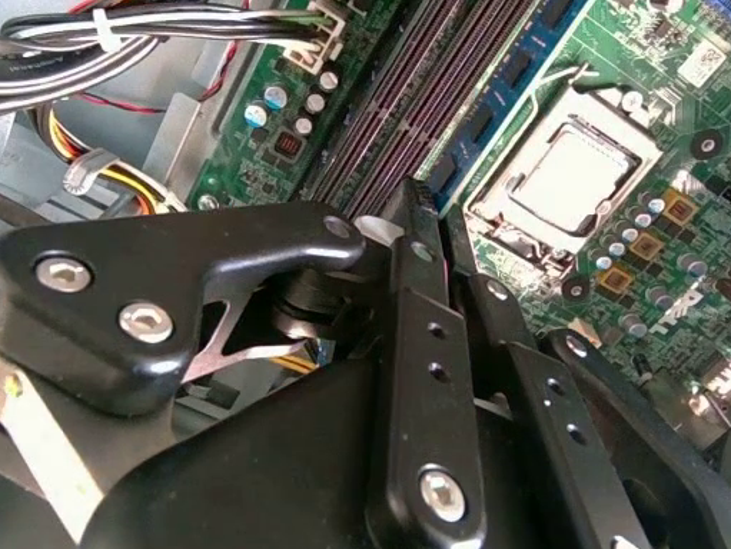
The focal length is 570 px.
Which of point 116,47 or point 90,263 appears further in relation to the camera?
point 116,47

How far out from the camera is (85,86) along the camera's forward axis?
5.82 inches

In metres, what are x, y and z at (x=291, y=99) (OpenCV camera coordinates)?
(-0.026, -0.061, 0.195)

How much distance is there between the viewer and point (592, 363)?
11.7 centimetres

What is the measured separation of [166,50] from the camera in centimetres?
20.5

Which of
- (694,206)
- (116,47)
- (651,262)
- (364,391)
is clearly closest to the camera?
(364,391)

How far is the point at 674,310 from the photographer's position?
243 mm

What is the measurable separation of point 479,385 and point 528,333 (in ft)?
0.060

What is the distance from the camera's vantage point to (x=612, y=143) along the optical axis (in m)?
0.201

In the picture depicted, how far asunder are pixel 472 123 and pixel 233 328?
100 mm

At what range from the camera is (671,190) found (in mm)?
211

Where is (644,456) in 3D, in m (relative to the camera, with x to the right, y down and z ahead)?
(0.049, 0.032, 0.098)

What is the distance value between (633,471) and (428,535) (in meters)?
0.056

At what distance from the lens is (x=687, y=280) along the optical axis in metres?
0.235

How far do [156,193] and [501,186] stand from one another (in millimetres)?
126

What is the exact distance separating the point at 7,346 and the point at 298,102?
143 mm

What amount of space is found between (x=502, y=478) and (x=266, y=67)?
157 millimetres

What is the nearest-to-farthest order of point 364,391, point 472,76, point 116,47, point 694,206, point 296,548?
point 296,548 < point 364,391 < point 116,47 < point 472,76 < point 694,206

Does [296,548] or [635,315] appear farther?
[635,315]

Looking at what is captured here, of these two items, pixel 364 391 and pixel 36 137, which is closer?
pixel 364 391

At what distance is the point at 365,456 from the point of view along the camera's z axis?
76mm

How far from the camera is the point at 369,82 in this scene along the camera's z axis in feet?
0.616

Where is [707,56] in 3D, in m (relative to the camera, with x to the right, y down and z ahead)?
(0.118, -0.075, 0.188)
